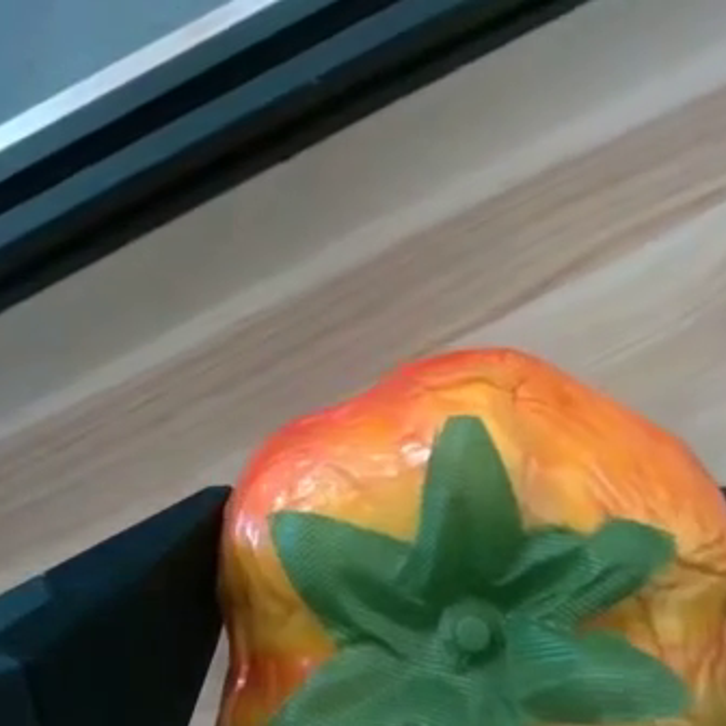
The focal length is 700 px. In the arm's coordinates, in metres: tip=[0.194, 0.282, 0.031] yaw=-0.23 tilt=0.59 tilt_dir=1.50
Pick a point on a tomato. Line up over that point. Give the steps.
Tomato: pixel (480, 565)
Going straight down, the gripper lands at: (472, 518)
Error right in the image ≈ 0.002 m
Error up in the image ≈ -0.007 m
Image right, in the arm's axes = (cos(yaw), sin(yaw)) = (cos(-0.23), sin(-0.23)) = (0.974, -0.228)
Image up, in the arm's axes = (-sin(yaw), cos(yaw)) = (0.228, 0.974)
Move = error right × image right + error up × image up = 0.002 × (0.974, -0.228) + (-0.007) × (0.228, 0.974) = (0.000, -0.007) m
New position = tip + move = (0.194, 0.282) + (0.000, -0.007) = (0.194, 0.275) m
Length of the move = √(0.000² + (-0.007)²) = 0.007 m
Already lined up (within 0.02 m)? 0.007 < 0.02, so yes
